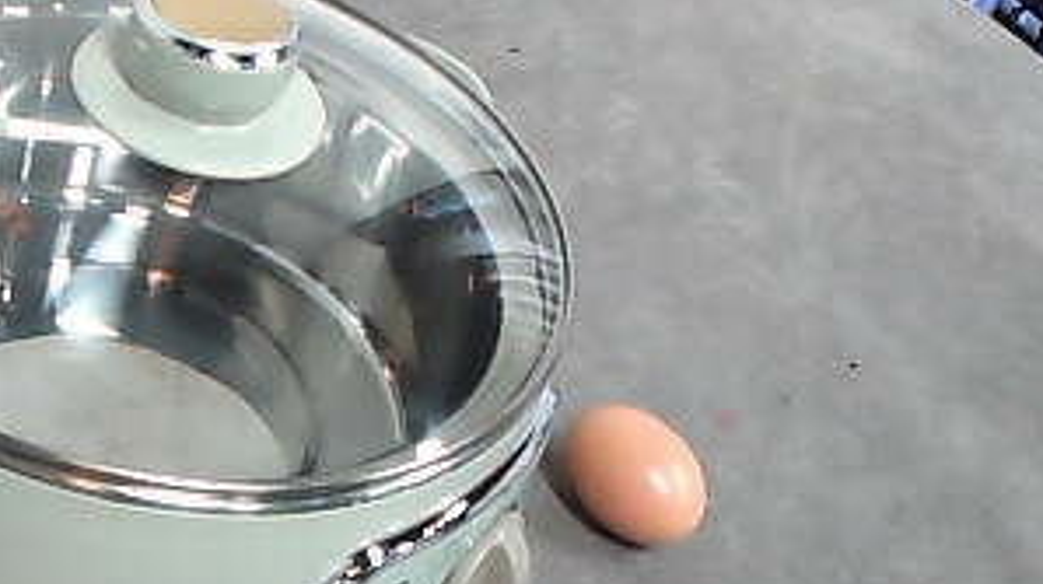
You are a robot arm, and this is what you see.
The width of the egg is 2 inches.
